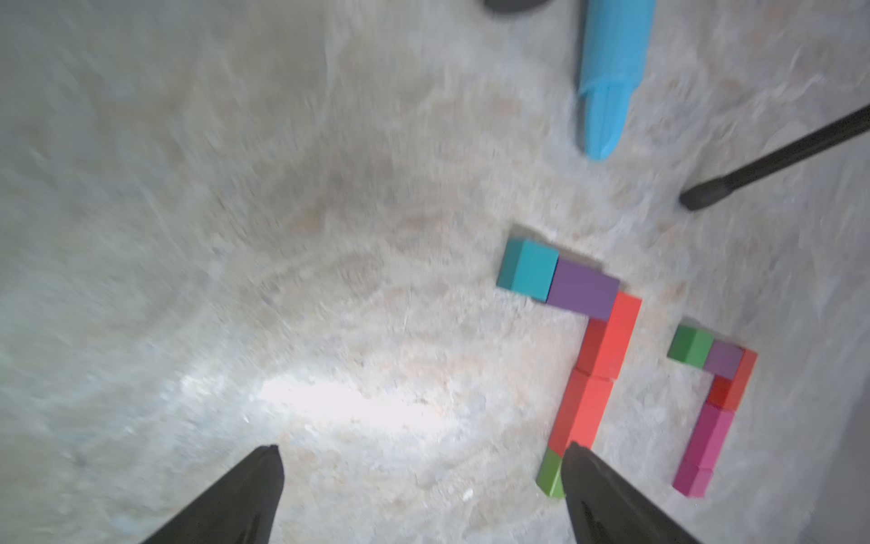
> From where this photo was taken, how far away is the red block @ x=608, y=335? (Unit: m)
I'd estimate 0.211 meters.
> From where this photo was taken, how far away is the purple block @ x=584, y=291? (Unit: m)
I'd estimate 0.195 meters.
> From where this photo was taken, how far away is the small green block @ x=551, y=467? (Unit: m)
I'd estimate 0.223 meters.
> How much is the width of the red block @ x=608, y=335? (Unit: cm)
Approximately 3.2 centimeters.
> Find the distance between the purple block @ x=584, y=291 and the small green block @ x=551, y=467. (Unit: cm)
I'd say 12.5 centimeters.
